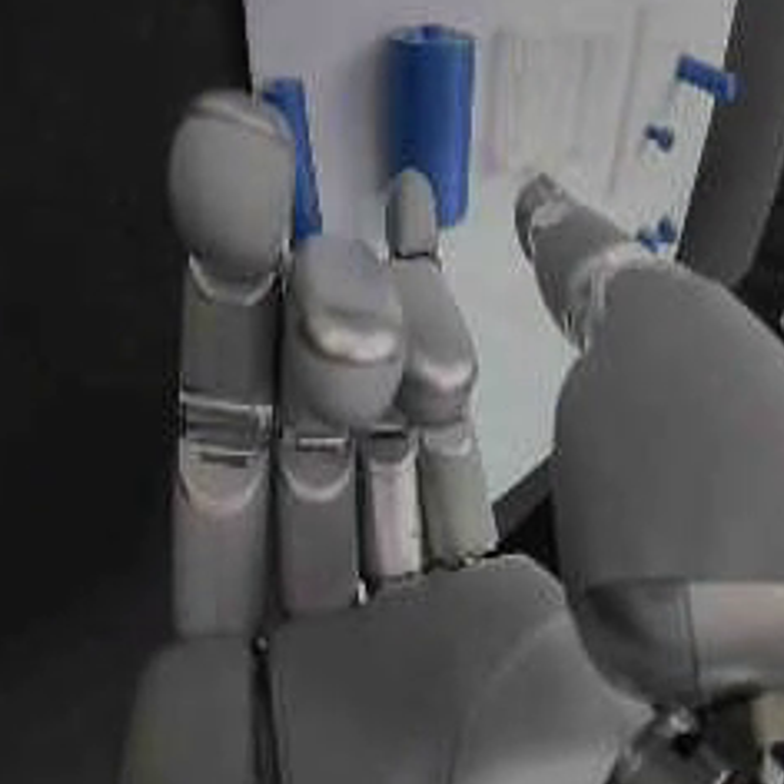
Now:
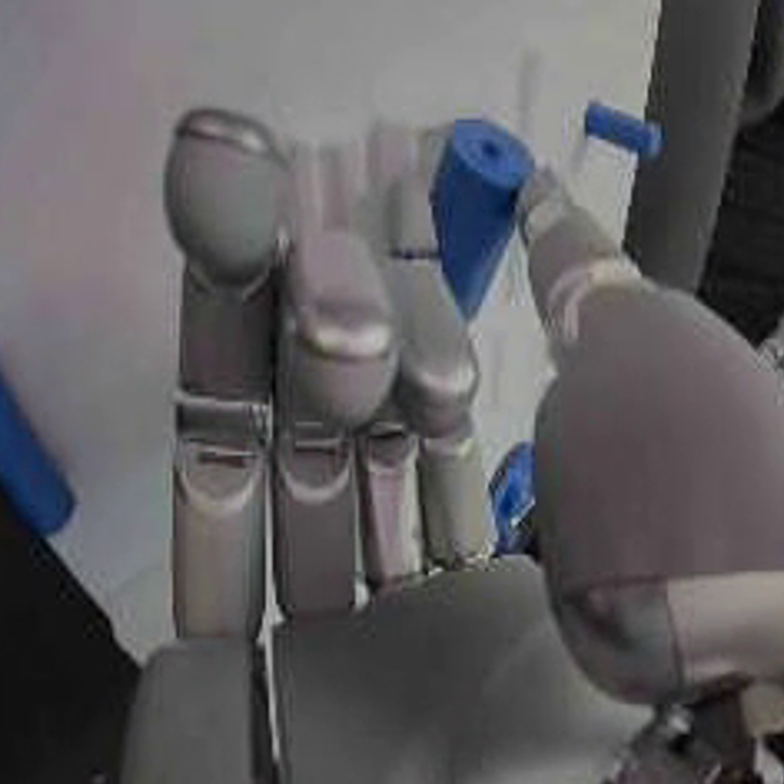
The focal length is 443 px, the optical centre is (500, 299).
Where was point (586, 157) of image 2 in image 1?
[677, 94]
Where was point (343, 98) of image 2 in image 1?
[526, 2]
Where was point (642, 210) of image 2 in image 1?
[711, 162]
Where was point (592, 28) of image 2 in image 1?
out of view
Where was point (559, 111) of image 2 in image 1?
[660, 53]
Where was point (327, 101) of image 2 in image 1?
[516, 1]
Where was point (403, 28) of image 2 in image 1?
out of view
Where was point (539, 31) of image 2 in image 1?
out of view
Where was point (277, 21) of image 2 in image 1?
out of view
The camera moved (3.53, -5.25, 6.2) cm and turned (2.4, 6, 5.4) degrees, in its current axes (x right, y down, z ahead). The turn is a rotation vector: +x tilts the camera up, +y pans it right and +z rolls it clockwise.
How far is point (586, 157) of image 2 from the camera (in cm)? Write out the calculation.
Match in image 1: (677, 94)
Lens distortion: too large to triangulate
Estimated depth ≈ 27.7 cm
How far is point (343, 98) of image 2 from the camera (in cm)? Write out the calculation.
Match in image 1: (526, 2)
Lens distortion: too large to triangulate
Estimated depth ≈ 14.3 cm
